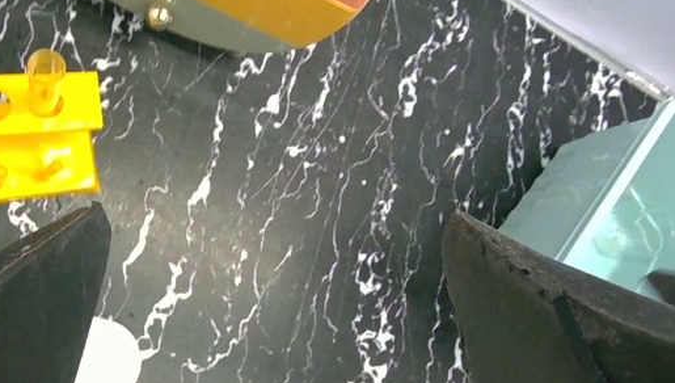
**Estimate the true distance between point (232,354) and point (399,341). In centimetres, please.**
Looks like 17.6 centimetres.

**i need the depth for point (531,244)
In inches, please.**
22.8 inches from the camera.

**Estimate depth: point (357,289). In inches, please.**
Depth: 22.2 inches.

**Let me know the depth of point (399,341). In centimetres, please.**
Roughly 58.4 centimetres from the viewpoint.

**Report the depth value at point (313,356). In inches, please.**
Around 21.1 inches.

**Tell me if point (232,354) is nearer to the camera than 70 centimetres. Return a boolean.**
true

